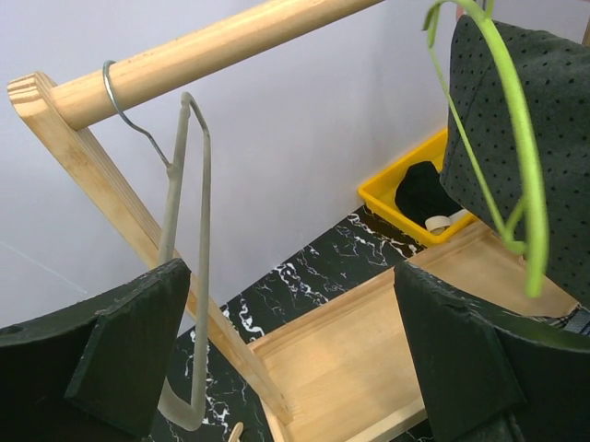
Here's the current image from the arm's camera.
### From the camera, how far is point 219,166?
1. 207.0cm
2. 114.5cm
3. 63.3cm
3.

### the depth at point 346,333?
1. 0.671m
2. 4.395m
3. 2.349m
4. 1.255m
1.

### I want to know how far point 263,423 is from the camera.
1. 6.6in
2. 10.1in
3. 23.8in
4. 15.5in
3.

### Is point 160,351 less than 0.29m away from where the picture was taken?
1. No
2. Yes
2.

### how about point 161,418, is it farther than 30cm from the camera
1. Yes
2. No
1.

